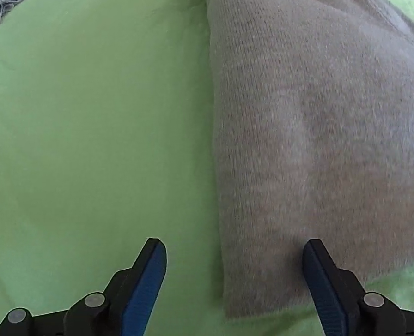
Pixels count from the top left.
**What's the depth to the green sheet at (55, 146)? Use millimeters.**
187 mm

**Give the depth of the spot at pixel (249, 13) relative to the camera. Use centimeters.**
15.4 cm

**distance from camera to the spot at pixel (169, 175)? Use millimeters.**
174 mm

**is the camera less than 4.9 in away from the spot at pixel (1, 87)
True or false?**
false

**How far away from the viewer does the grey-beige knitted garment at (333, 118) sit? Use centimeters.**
13.6 cm

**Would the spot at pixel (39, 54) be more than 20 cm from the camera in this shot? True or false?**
true

